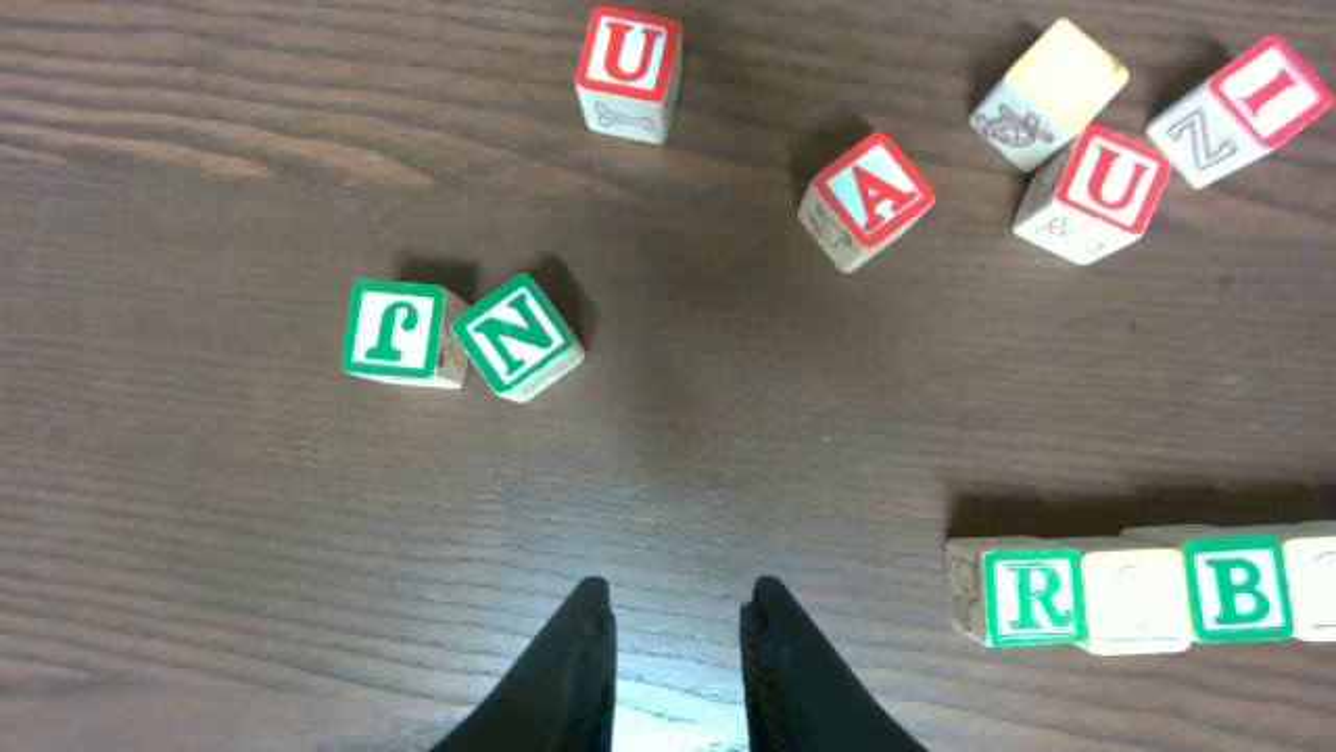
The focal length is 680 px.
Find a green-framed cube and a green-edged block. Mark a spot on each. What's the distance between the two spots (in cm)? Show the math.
Green-framed cube: pixel (522, 345), depth ≈ 21.1 cm
Green-edged block: pixel (1236, 562), depth ≈ 20.0 cm
Offset across the image ≈ 22.5 cm
Depth offset = 21.1 − 20.0 = 1.1 cm
Total distance = √(offset across the image² + depth offset²) = √(22.5² + 1.1²) = 22.5 cm
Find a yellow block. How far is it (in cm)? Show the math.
Pixel: (1069, 76)
Edge pixels: (1032, 47), (1103, 105)
Size in pixels = √((1103 − 1032)² + (105 − 47)²) = 92 px
Actual size ≈ 3.0 cm
Depth = focal length × actual size ÷ size in pixels = 680 × 3.0 ÷ 92 = 22.2 cm
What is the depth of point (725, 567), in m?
0.232
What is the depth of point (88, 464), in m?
0.239
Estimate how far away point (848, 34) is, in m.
0.254
